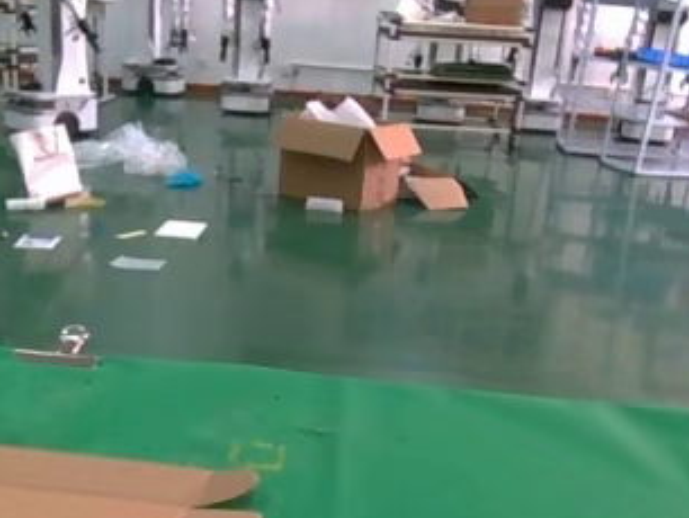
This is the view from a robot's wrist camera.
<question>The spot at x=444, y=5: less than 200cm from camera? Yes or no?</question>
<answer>no</answer>
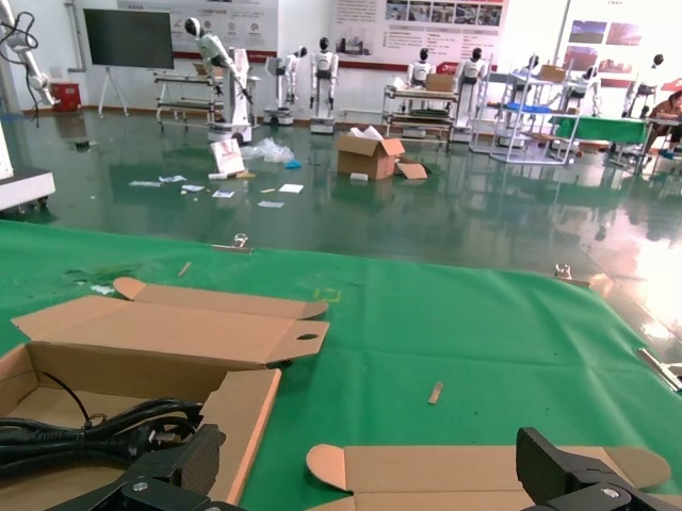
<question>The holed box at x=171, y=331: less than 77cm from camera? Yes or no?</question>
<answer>yes</answer>
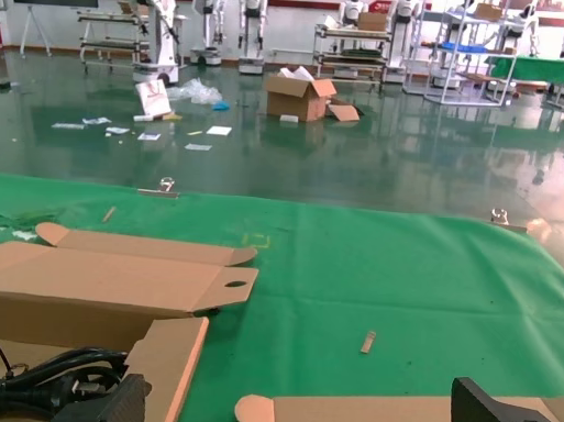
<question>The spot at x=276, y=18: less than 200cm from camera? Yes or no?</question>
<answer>no</answer>
